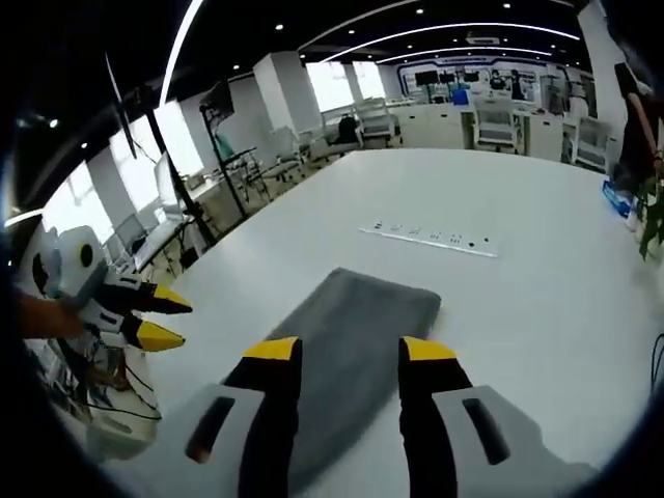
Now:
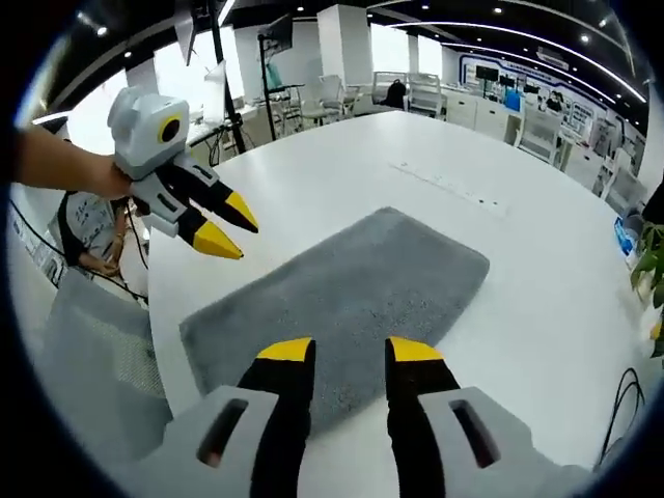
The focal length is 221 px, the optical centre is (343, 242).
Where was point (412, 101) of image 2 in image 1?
[364, 131]
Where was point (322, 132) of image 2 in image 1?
[283, 203]
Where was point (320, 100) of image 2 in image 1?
[276, 155]
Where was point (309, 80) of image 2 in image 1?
[262, 137]
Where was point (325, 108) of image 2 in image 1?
[283, 163]
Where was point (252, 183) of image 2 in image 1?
[226, 289]
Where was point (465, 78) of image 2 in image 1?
[407, 89]
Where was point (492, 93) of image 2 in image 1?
[436, 95]
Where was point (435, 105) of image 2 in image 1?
[387, 127]
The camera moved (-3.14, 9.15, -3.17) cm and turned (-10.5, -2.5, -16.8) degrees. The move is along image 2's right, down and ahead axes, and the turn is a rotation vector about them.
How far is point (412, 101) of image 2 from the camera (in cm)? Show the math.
In image 1: (364, 131)
Lens distortion: too large to triangulate
Estimated depth ≈ 232.8 cm
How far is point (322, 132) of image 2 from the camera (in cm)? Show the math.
In image 1: (283, 203)
Lens distortion: too large to triangulate
Estimated depth ≈ 74.2 cm
